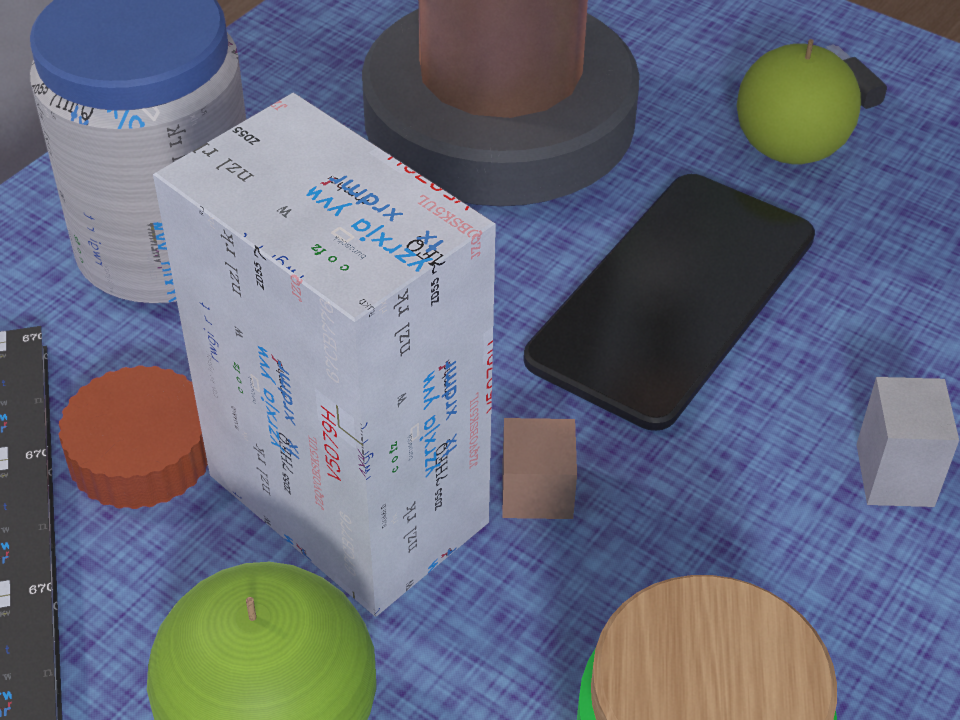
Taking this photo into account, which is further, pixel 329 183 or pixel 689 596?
pixel 329 183

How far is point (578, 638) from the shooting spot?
58.9cm

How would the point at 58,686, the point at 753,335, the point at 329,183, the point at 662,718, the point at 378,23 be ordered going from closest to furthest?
the point at 662,718 → the point at 329,183 → the point at 58,686 → the point at 753,335 → the point at 378,23

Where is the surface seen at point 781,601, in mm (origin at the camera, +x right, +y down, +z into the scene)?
(91, 73, 466)

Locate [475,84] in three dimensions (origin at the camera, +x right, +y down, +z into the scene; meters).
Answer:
(-0.002, -0.132, 0.737)

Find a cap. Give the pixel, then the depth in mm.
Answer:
(134,437), 629 mm

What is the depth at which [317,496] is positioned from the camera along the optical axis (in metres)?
0.571

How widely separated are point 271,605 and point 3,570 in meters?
0.138

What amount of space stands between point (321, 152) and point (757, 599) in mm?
209

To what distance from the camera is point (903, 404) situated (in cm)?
61.5

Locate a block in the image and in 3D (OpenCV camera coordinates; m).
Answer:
(906, 441), at (0.167, 0.032, 0.604)

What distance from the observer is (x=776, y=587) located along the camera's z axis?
0.606 metres

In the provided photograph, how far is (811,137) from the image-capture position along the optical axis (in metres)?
0.748

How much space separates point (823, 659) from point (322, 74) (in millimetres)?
484

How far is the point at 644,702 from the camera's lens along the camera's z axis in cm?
44.2

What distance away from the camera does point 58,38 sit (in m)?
0.636

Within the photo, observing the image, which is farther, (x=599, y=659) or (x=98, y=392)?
(x=98, y=392)

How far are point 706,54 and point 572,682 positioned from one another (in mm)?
404

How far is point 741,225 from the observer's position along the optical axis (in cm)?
73.8
